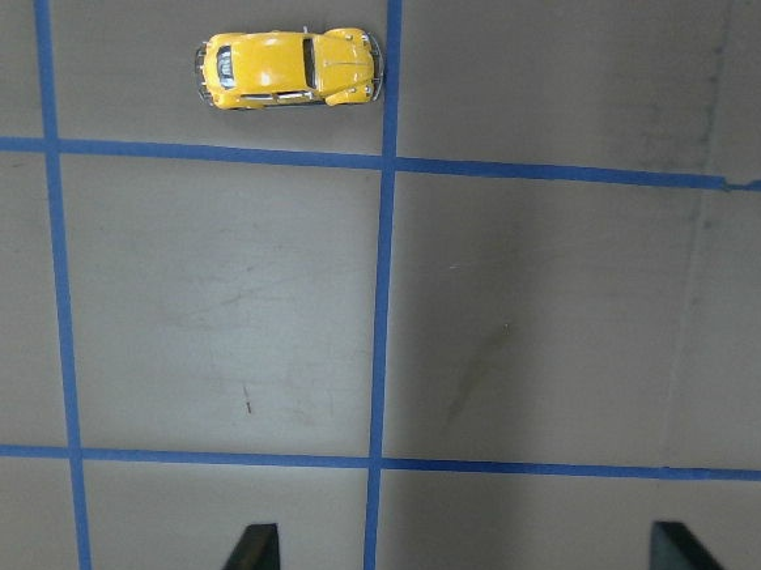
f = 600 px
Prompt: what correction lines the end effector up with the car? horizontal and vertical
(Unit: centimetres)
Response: 10.5cm to the left and 19.2cm up

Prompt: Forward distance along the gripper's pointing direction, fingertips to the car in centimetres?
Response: Roughly 25.0cm

